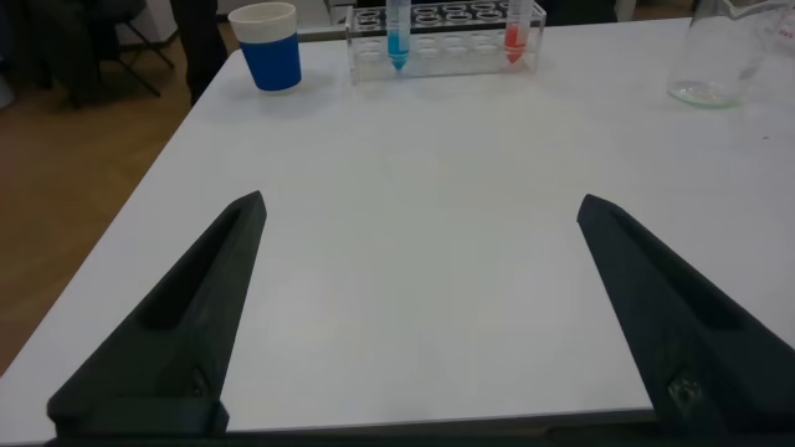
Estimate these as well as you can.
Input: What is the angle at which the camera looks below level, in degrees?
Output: 44 deg
